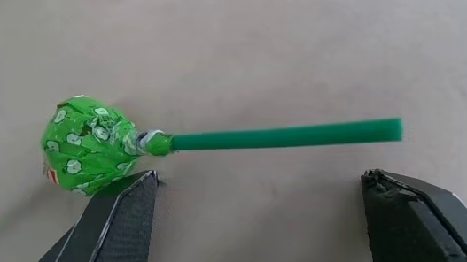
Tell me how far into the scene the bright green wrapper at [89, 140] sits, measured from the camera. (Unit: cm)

Estimated at 9.7 centimetres.

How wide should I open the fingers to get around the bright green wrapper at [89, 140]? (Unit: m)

Around 0.027 metres, I'd say.

